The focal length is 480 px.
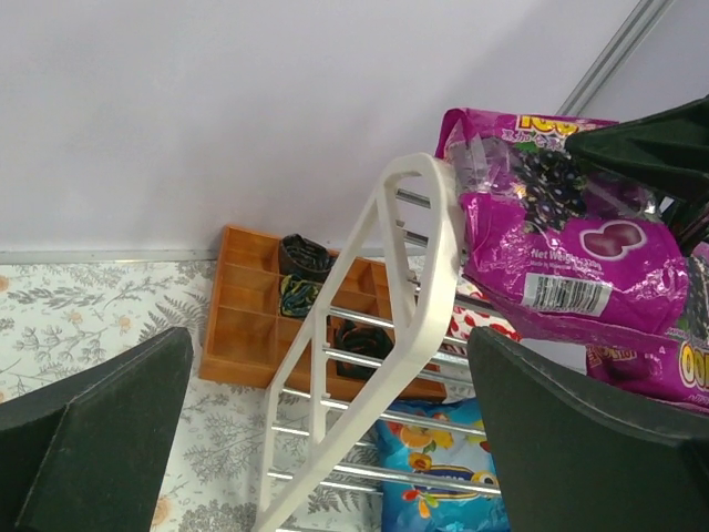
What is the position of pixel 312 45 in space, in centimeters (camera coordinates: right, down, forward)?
(-5.3, -27.9, 60.3)

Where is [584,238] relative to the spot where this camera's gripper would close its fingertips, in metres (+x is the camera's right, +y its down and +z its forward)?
(0.139, -0.036, 0.128)

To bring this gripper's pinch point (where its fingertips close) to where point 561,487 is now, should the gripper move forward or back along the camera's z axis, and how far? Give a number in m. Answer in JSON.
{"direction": "back", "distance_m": 0.059}

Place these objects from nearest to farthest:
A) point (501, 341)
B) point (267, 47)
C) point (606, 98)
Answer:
point (501, 341)
point (267, 47)
point (606, 98)

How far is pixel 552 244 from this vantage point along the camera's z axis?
0.891 ft

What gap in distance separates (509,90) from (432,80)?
165 millimetres

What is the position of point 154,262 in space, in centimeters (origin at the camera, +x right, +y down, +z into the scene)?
(-30.2, -0.6, 70.8)

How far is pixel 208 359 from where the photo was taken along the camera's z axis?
57.7cm

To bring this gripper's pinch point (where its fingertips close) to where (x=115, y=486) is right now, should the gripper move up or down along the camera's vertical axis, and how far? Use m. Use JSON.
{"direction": "down", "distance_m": 0.025}

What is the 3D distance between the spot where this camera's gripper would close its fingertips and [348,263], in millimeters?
321

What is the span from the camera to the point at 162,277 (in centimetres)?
69.3

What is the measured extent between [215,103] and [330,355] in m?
0.360

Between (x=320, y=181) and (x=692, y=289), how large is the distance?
1.780 feet

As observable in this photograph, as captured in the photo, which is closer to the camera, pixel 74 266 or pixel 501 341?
pixel 501 341

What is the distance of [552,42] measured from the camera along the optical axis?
2.524 ft

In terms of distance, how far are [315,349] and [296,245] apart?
0.321m

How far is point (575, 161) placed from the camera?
1.014 ft

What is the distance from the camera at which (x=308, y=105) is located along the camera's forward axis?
2.176 ft

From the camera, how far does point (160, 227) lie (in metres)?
0.709

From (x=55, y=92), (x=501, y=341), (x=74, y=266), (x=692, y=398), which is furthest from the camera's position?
(x=74, y=266)

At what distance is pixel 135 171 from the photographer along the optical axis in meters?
0.621

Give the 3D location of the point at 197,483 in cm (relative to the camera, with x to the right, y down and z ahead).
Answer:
(-17.3, 24.0, 51.3)

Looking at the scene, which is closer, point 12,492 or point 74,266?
point 12,492

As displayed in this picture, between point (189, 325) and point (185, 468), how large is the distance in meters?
0.201

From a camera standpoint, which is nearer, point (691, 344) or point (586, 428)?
point (586, 428)

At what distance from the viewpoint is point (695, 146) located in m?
0.269

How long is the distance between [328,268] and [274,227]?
133mm
